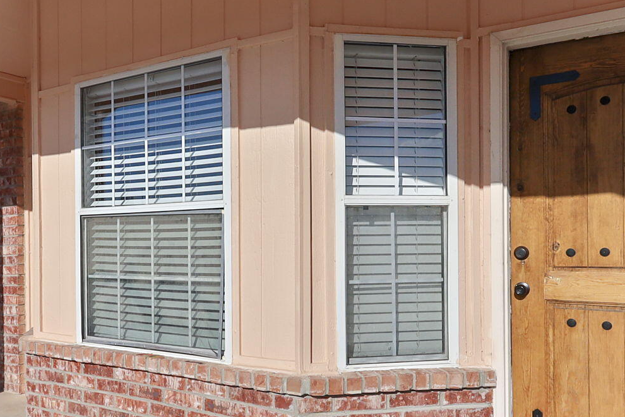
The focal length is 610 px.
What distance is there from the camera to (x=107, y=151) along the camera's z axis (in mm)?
3608

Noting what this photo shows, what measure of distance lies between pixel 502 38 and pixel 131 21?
203 centimetres

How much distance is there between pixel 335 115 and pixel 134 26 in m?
1.37

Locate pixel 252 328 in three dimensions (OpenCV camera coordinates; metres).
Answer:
(-0.31, 0.60, 3.02)

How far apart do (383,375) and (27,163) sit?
3.79m

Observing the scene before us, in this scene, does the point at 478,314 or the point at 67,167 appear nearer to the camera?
the point at 478,314

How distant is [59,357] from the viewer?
3602 millimetres

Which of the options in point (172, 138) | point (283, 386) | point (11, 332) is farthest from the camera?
point (11, 332)

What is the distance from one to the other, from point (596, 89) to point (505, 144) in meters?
0.47

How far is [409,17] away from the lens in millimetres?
3189

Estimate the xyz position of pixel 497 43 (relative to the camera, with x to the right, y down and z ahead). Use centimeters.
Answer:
(89, -81, 321)

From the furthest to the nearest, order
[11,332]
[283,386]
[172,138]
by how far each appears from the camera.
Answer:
[11,332]
[172,138]
[283,386]

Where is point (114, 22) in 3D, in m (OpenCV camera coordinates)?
(-1.20, -1.11, 3.58)

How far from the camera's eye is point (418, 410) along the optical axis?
3005mm

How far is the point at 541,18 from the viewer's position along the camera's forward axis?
3.15 meters

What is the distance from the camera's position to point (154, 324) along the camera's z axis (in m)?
3.39

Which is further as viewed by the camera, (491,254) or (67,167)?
(67,167)

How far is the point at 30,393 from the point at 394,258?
2.53 metres

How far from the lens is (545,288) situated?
125 inches

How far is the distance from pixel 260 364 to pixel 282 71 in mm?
1446

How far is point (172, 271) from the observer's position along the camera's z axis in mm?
3346

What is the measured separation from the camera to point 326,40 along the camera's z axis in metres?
3.05
